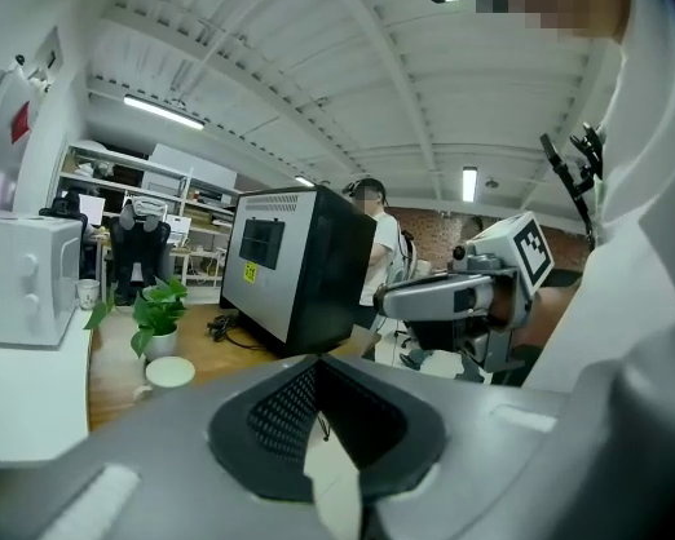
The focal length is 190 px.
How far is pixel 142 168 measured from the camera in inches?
77.97

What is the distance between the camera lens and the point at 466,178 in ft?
8.04

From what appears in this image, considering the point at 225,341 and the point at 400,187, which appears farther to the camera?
the point at 400,187

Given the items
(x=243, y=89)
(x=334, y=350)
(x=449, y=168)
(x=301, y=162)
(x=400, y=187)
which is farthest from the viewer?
(x=400, y=187)

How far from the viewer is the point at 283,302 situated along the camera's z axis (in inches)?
19.16

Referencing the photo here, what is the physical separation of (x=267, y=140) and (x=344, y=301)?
3742 millimetres

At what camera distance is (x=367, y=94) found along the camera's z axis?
1813 mm

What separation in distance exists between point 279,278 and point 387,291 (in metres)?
0.37

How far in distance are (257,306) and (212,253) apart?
3.04 metres

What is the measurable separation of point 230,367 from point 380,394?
49.8 centimetres

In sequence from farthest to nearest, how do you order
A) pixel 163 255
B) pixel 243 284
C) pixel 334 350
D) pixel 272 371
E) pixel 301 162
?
pixel 301 162 → pixel 163 255 → pixel 334 350 → pixel 243 284 → pixel 272 371

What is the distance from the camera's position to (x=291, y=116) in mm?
2207

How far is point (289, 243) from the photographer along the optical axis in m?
0.49

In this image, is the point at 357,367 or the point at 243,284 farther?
the point at 243,284

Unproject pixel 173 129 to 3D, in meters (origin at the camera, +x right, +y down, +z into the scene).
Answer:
(-2.888, -2.579, 2.321)

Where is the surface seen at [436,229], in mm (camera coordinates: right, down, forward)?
(2111, -848, 3958)

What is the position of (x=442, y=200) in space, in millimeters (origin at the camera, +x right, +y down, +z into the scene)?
(2307, -1471, 3918)

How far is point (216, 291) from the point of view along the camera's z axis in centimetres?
291.0

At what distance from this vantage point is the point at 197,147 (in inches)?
113.78

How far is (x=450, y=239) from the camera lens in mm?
3802

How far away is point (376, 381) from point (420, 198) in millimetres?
4794

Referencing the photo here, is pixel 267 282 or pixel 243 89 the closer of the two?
pixel 267 282

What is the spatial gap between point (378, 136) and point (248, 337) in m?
3.19
